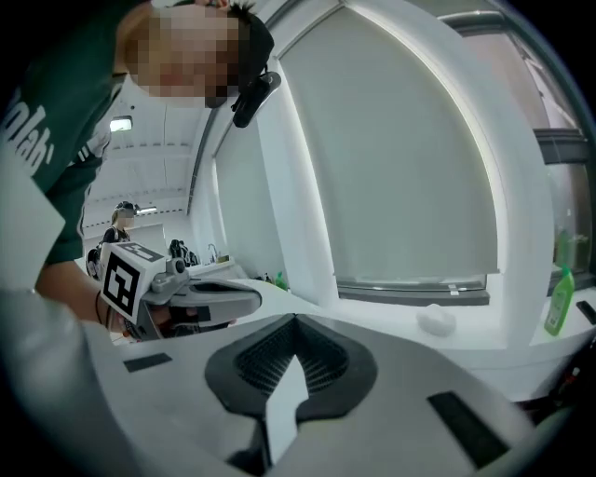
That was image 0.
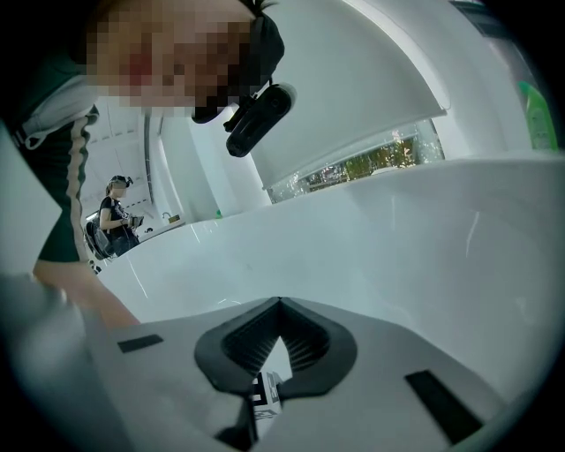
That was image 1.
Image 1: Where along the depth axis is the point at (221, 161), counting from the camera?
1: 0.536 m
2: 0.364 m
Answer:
1: 0.536 m
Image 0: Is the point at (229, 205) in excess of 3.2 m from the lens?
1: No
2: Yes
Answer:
1: No
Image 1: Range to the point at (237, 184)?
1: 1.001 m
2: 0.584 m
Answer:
2: 0.584 m
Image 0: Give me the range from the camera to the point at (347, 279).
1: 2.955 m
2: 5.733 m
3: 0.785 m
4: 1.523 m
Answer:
3: 0.785 m
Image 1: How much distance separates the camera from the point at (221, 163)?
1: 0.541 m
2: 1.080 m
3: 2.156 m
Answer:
1: 0.541 m
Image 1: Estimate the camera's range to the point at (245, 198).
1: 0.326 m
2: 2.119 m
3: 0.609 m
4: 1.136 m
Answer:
3: 0.609 m
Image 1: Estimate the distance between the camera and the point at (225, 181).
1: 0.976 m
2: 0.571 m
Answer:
2: 0.571 m
